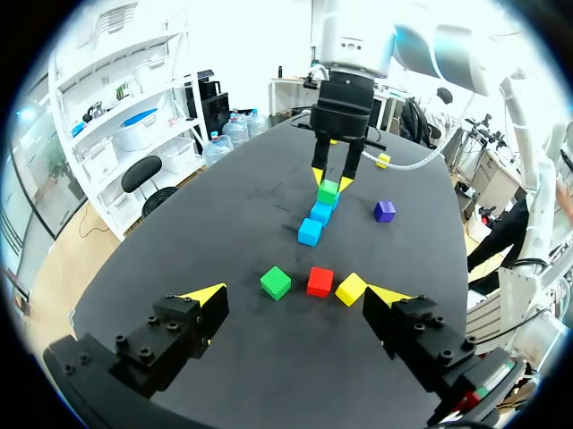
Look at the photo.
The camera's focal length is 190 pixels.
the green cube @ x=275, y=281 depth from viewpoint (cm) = 23
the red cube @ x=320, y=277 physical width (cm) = 3
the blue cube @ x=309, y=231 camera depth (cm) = 29
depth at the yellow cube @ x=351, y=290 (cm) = 22
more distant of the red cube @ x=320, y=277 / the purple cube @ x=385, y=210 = purple cube
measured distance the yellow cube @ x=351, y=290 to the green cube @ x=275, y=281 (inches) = 4
